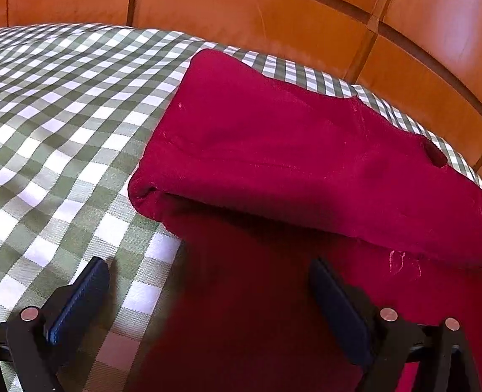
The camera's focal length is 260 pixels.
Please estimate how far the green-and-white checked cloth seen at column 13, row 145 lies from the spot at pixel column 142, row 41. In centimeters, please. Just about 22.3 cm.
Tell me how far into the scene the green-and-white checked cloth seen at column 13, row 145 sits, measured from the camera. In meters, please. Depth: 0.116 m.
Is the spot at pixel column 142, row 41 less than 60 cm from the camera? Yes.
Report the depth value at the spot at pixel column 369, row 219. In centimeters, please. Estimated at 13.9 cm.
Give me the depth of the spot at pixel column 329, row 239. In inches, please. Depth: 5.3 in.
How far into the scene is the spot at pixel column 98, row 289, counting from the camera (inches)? Somewhere near 3.3 in.
